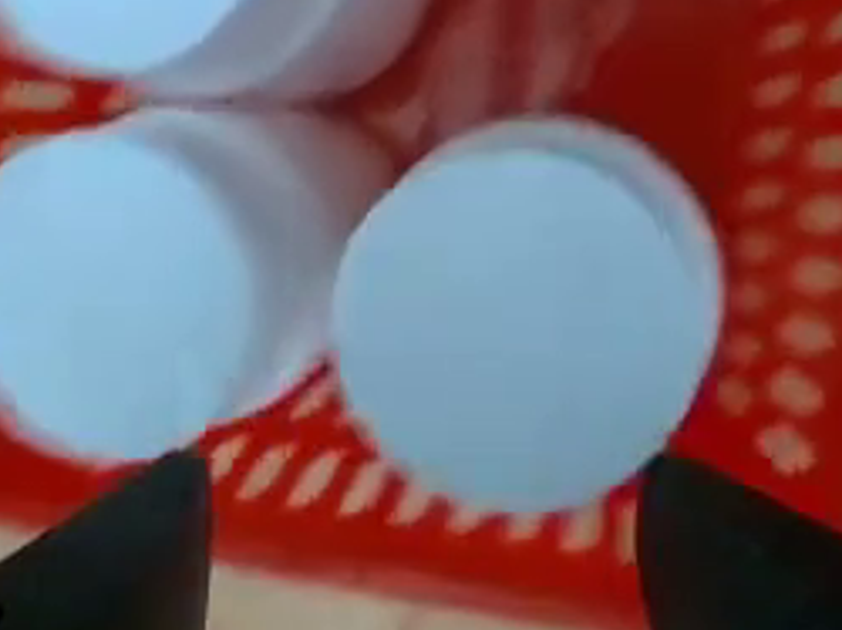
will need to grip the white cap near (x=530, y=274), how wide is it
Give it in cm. 3.9 centimeters.
